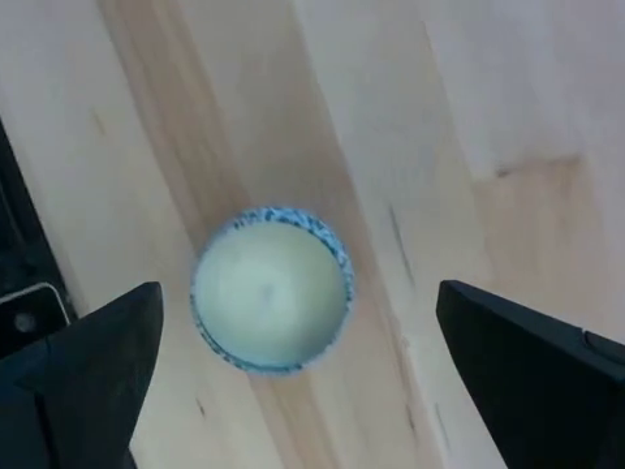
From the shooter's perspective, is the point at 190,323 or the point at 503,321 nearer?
the point at 503,321

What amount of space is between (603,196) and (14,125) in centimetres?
24.8

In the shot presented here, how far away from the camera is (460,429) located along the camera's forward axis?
0.192m

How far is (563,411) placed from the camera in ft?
0.244

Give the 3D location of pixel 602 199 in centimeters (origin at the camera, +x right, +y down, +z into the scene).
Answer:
(11.3, -1.3, 17.7)

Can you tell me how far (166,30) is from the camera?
0.172 meters

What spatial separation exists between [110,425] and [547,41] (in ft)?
0.627

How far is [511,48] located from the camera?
0.170 meters

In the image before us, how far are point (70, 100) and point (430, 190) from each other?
0.158 meters

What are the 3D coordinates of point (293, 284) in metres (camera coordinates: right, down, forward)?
(-0.007, 0.018, 0.154)

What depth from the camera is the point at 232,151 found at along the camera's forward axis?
0.178m

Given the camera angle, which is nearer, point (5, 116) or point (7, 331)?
point (7, 331)

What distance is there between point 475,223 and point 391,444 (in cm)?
10.4

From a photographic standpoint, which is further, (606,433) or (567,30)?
(567,30)

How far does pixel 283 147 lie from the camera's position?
177 millimetres

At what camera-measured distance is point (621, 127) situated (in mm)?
173

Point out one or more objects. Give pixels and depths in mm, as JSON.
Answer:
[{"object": "small patterned candle bowl", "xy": [272, 289], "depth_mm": 154}]

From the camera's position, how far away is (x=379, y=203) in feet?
0.589
